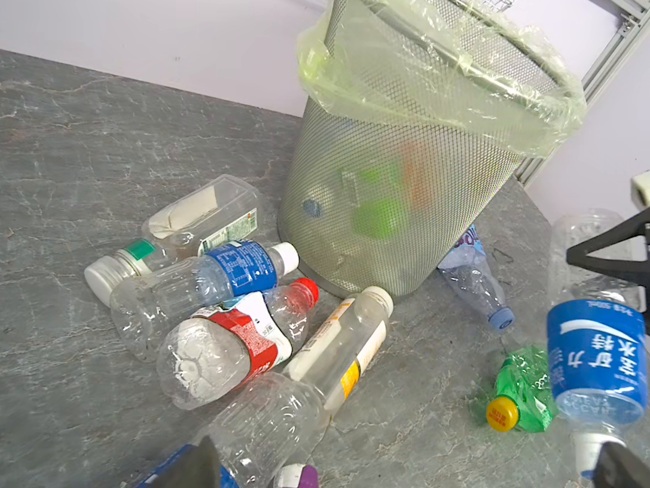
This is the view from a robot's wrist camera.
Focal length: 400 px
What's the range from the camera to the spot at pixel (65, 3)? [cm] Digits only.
56.3
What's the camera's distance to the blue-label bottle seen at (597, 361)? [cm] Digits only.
23.4
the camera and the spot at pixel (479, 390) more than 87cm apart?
nope
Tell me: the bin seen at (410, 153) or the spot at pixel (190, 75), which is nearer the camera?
bin seen at (410, 153)
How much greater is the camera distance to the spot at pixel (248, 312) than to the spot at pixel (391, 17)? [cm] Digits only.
7.3
